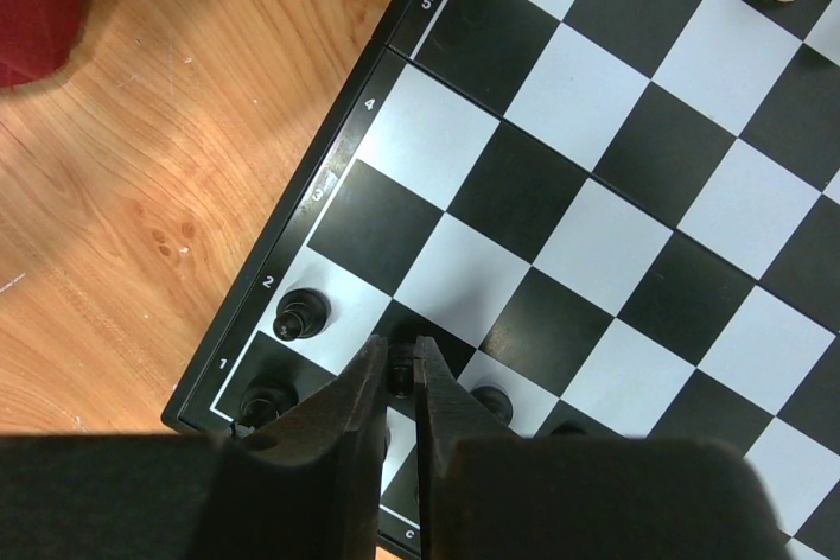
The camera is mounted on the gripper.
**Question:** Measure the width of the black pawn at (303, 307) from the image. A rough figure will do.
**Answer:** About 15 millimeters.

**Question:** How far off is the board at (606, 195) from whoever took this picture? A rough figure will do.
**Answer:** About 155 millimeters from the camera.

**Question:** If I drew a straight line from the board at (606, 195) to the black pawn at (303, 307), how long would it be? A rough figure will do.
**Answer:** Looks like 99 millimeters.

